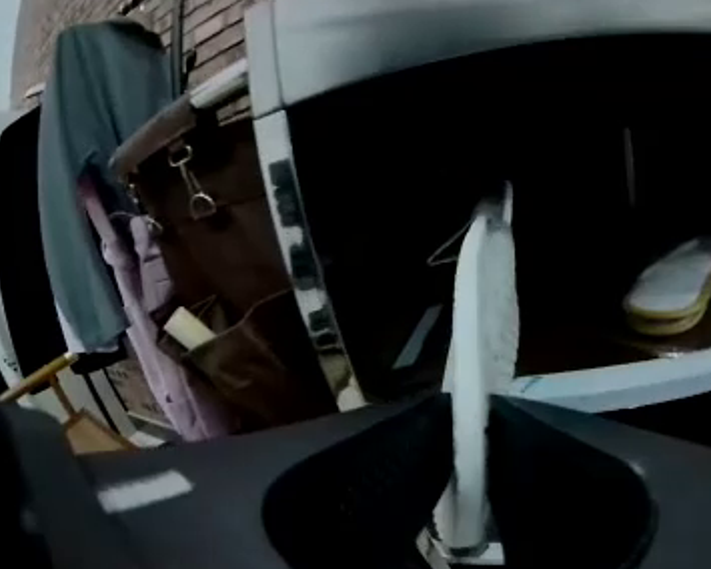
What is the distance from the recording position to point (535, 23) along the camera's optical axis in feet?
0.295

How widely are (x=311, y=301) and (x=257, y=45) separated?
163 millimetres

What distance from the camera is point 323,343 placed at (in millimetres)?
213

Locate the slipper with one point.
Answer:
[483,353]

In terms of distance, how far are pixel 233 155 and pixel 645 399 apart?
1.242ft

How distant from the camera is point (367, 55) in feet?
0.435

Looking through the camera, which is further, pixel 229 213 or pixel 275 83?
pixel 229 213

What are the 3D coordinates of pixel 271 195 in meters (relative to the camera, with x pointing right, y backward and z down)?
(-0.054, -0.190, -0.053)

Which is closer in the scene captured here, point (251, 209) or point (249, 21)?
point (249, 21)

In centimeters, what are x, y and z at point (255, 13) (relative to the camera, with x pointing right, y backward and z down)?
(-7.8, -15.5, -16.2)

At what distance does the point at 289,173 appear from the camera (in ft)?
0.593

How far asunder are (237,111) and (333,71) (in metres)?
0.119

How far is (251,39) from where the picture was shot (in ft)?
0.532

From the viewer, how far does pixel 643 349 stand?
170 mm

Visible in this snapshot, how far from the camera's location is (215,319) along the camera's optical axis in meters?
0.316

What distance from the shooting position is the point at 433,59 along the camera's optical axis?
0.119 metres

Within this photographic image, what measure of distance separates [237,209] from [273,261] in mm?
52
